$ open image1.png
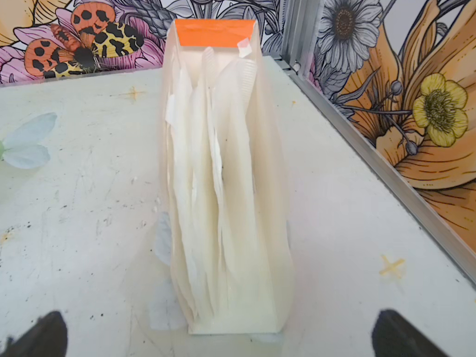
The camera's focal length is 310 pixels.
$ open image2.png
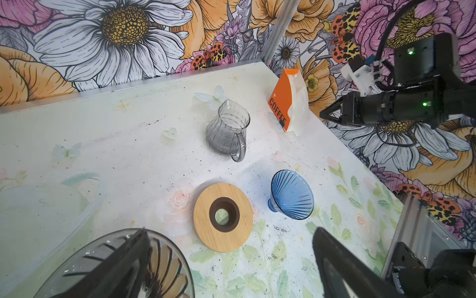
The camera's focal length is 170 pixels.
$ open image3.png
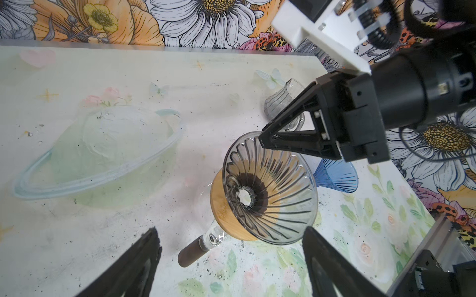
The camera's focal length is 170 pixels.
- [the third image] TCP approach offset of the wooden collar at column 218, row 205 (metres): 0.091
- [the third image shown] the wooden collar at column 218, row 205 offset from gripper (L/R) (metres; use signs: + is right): -0.016
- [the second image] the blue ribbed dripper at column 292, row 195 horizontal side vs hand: right
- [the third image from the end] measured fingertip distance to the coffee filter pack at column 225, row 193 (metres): 0.070
